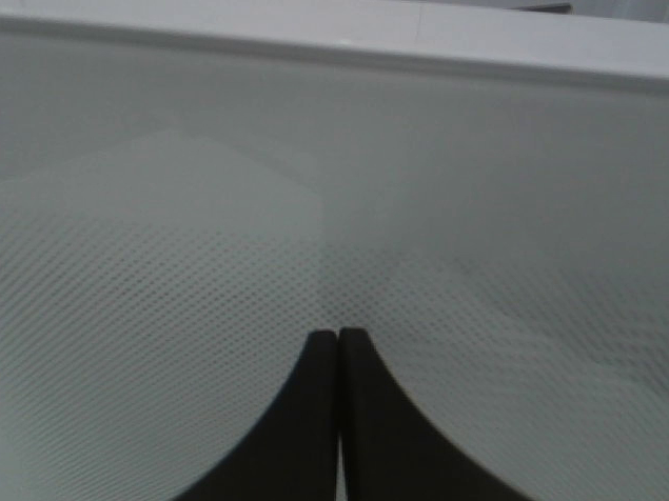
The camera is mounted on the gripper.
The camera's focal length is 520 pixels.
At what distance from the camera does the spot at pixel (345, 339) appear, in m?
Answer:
about 0.112 m
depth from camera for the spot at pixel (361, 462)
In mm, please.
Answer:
about 71 mm
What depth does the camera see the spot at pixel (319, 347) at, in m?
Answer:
about 0.107 m
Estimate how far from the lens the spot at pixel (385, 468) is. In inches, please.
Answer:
about 2.7 in
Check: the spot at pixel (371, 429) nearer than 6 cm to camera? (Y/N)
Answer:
N
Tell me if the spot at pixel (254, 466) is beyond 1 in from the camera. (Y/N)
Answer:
Y
